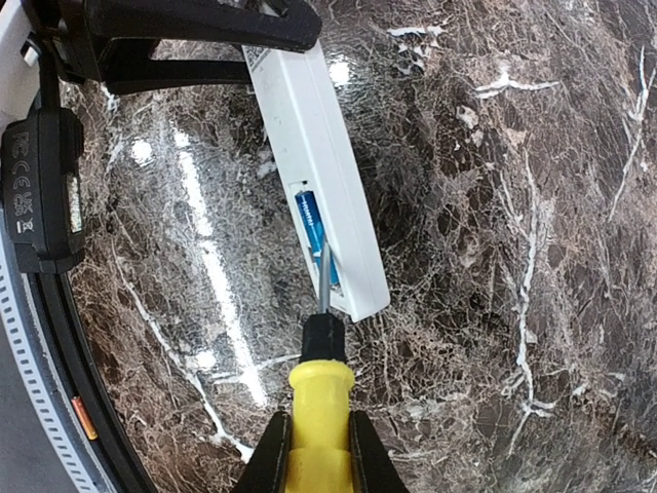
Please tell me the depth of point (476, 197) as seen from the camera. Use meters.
0.208

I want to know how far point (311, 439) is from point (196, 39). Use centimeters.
12.2

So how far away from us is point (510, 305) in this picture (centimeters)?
21.0

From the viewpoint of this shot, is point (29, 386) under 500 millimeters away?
yes

